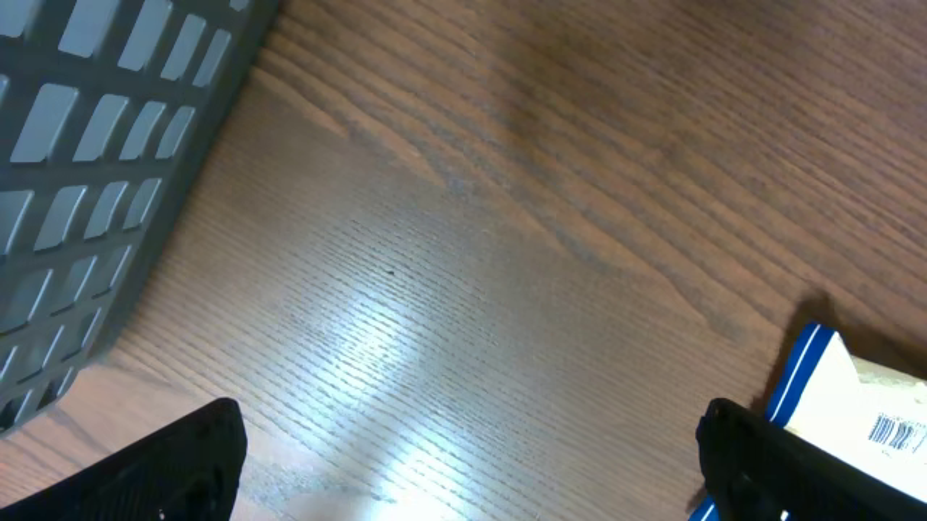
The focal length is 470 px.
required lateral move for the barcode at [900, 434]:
Right
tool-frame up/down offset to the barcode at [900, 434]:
Down: 127 millimeters
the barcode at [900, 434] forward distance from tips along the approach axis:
119 millimeters
